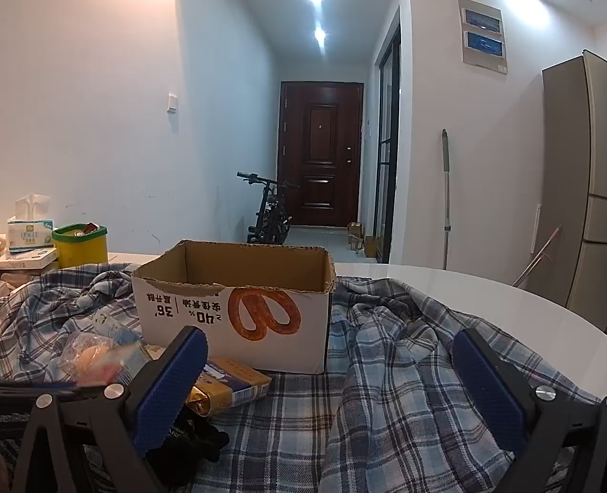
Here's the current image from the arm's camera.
[request] Does point <343, 433> fall at a range of less than 40 cm from the camera? Return JSON.
[reply] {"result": true}
[request] I'd like the distance from the camera to point <575, 226>. Answer in centimeters. Return JSON.
[reply] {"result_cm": 107.0}
[request] Need the closer of point <525, 51> and point <301, 183> to the camera. Return JSON.
[reply] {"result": "point <525, 51>"}
[request] Point <404, 290> is how far from the camera? Answer in centimeters. Return JSON.
[reply] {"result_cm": 38.2}
[request] Verify: point <533, 270> has smaller depth from the camera than point <351, 190>. Return JSON.
[reply] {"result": true}
